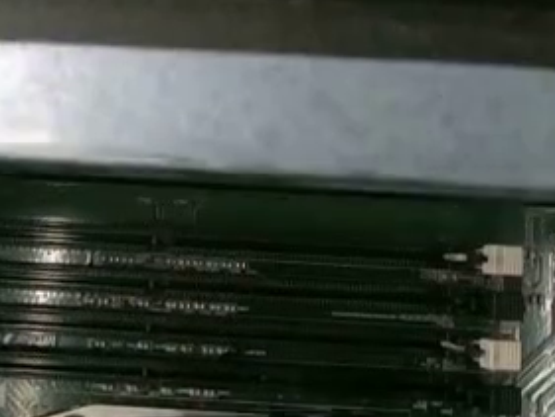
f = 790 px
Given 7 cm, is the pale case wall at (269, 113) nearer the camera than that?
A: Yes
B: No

A

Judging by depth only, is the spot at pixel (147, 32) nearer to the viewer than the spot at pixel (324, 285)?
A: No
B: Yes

B

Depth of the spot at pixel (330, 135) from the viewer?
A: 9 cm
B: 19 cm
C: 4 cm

C

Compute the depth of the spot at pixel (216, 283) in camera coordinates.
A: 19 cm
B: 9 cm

A

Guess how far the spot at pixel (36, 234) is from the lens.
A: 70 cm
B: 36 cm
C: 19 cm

C

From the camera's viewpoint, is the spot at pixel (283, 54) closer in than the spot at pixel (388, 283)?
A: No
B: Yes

B

